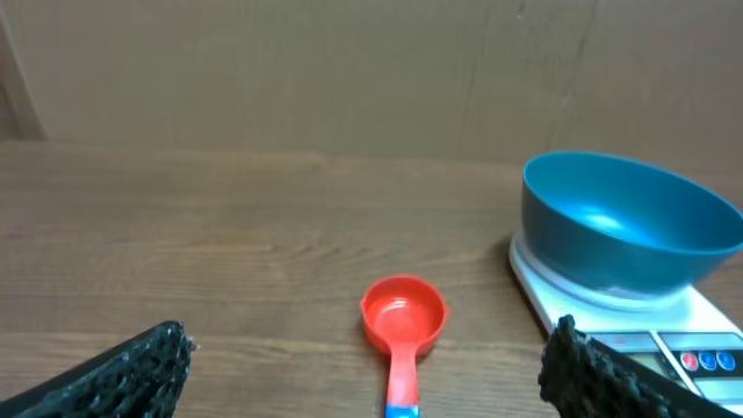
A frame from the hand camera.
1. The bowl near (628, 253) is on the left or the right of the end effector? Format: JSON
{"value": "right"}
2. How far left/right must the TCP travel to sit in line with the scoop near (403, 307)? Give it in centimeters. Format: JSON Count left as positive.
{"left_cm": -2.6}
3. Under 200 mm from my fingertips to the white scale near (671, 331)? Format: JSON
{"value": false}
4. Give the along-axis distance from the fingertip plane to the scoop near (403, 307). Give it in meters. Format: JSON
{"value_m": 0.173}
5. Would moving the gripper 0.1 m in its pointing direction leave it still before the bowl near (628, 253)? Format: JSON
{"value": true}
